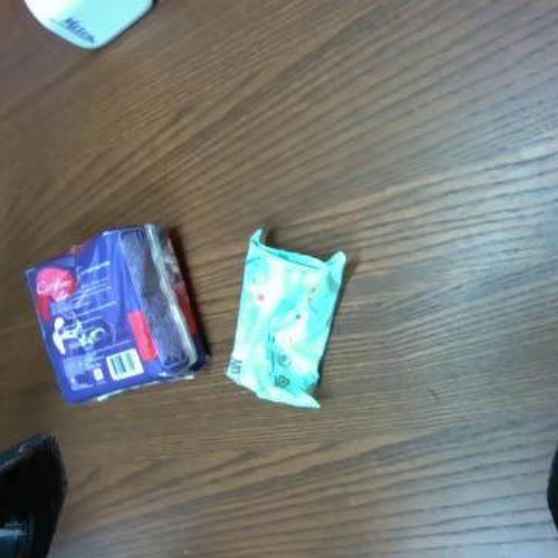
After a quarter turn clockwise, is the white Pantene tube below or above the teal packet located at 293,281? above
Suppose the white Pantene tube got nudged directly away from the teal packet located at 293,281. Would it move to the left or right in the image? left
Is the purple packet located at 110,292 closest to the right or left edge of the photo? left
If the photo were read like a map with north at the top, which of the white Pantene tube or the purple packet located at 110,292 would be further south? the purple packet
